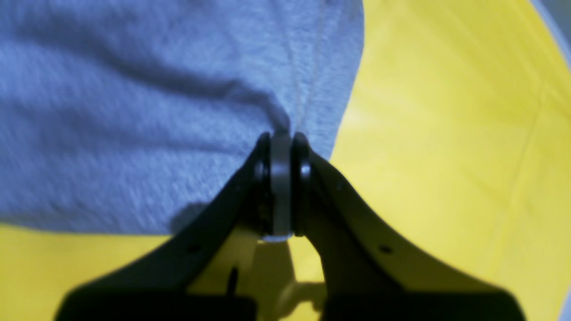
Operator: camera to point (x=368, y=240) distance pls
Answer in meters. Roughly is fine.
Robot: 0.06
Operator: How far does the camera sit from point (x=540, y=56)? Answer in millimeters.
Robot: 307
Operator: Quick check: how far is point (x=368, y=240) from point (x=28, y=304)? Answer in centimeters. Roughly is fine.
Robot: 19
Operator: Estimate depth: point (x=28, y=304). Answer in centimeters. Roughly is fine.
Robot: 13
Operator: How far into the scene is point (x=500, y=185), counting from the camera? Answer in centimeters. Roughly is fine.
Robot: 25
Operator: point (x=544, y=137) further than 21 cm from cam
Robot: Yes
